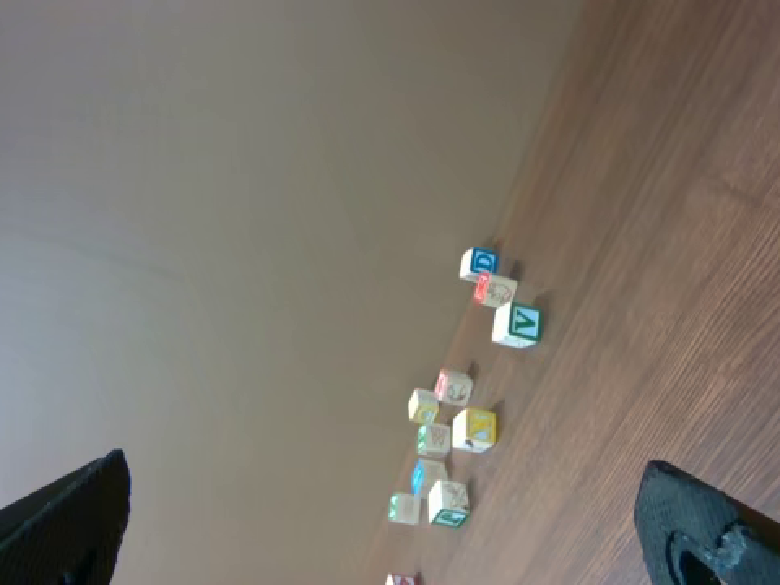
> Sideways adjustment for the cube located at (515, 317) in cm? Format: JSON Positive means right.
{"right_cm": 10.7}
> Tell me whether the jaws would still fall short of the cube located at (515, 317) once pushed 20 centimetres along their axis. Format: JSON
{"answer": true}
